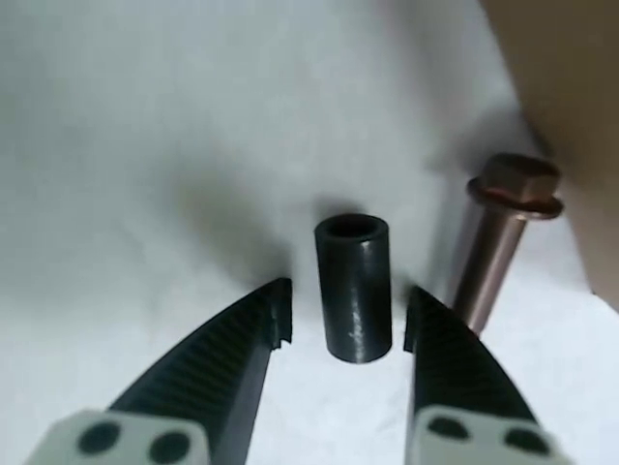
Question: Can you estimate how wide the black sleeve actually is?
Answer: Around 1.9 cm

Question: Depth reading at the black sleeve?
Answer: Around 11.3 cm

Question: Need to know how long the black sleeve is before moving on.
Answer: Around 4.1 cm

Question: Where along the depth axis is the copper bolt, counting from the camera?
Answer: Around 10.8 cm

